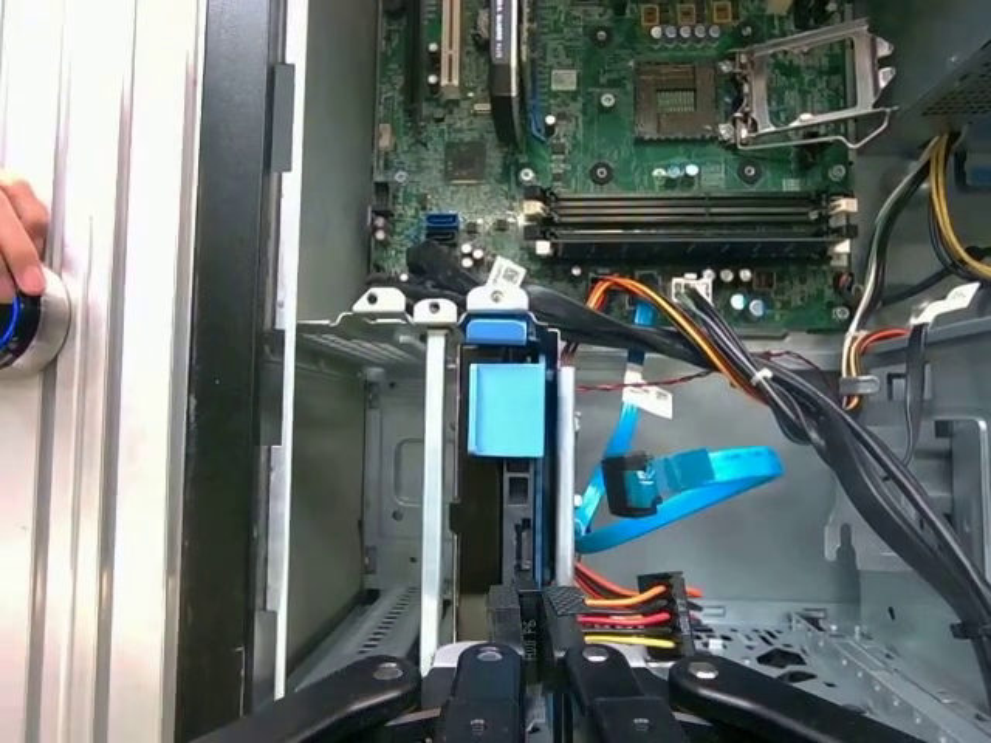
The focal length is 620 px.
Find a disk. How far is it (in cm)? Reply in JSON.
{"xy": [510, 466], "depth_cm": 17.7}
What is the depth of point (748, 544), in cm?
31.8
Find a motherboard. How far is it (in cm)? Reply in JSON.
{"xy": [682, 140], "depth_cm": 31.6}
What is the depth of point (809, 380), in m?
0.31
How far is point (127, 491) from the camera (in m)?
0.35
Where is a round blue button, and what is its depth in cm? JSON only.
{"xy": [24, 318], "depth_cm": 33.2}
